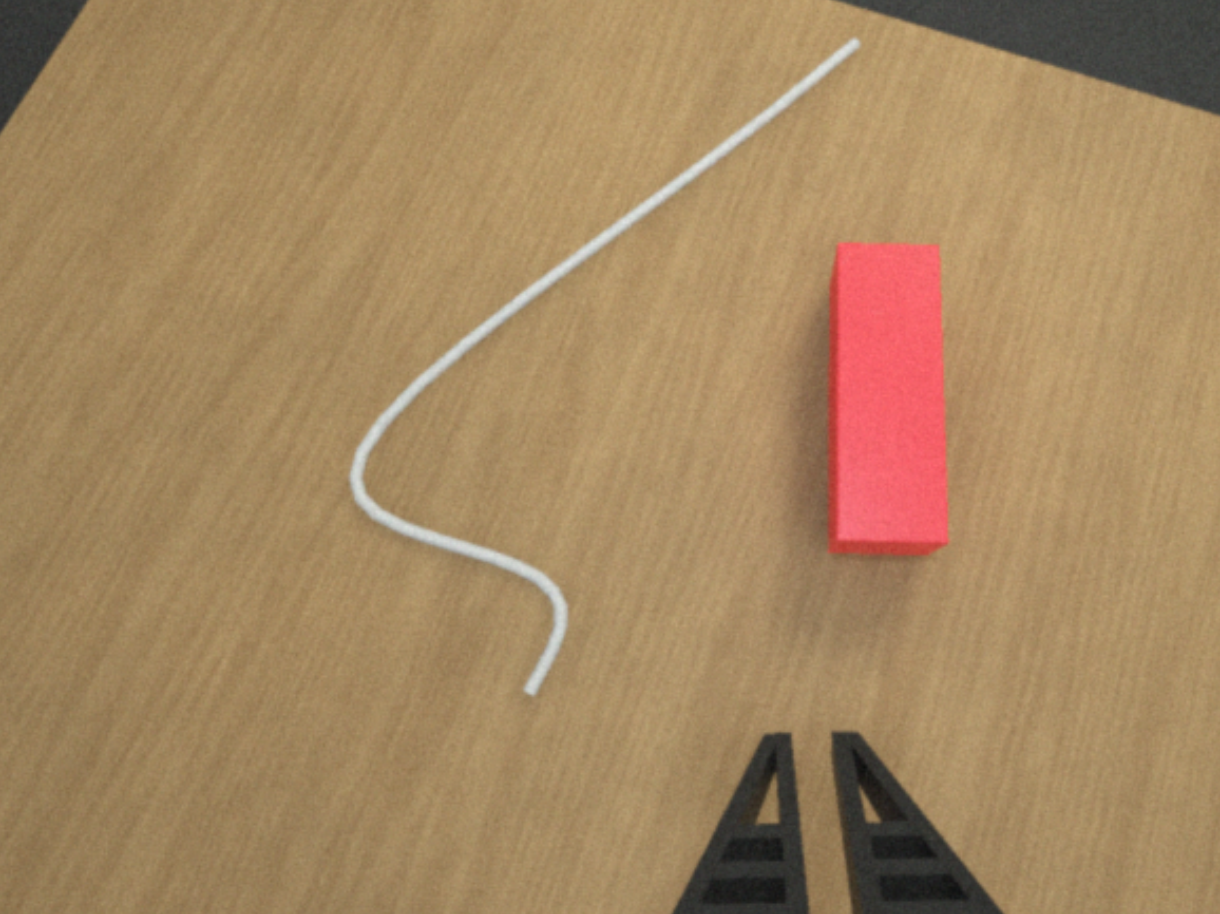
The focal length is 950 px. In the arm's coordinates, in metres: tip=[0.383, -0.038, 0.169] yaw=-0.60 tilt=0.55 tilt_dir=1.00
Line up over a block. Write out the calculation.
Block: pixel (887, 402)
Spot straight below the gripper: (781, 689)
Gap right in the picture ≈ 0.037 m
Gap up in the picture ≈ 0.091 m
Picture right, in the arm's axes = (cos(yaw), sin(yaw)) = (cos(-0.60), sin(-0.60)) = (0.825, -0.565)
Picture up, in the arm's axes = (-sin(yaw), cos(yaw)) = (0.565, 0.825)
Move = gap right × picture right + gap up × picture up = 0.037 × (0.825, -0.565) + 0.091 × (0.565, 0.825) = (0.082, 0.054) m
Target = tip + move = (0.383, -0.038) + (0.082, 0.054) = (0.465, 0.016) m
Length of the move = √(0.082² + 0.054²) = 0.098 m
Lined up before the move (within 0.02 m)? 0.098 ≥ 0.02, so no
